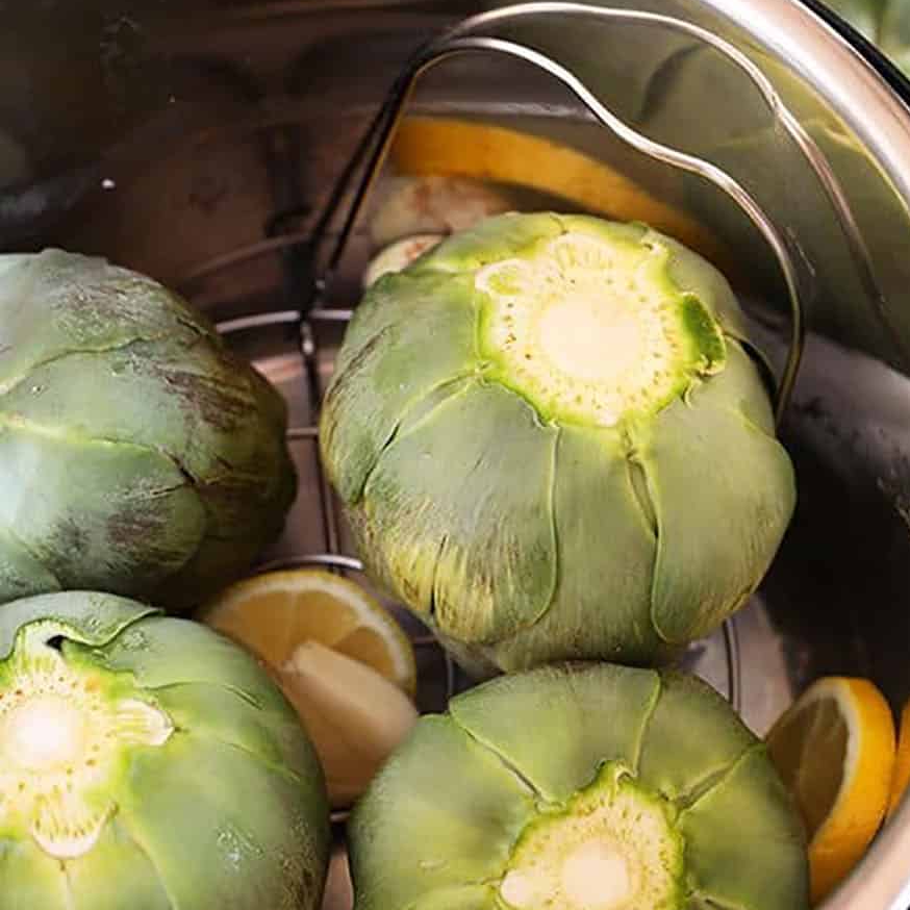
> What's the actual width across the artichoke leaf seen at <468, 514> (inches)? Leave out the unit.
1.5
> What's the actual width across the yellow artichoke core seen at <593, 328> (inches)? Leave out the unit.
1.9
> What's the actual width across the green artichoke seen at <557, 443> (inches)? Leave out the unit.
3.7
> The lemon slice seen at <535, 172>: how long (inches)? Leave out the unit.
3.0
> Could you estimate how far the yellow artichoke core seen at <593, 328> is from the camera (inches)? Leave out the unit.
21.5
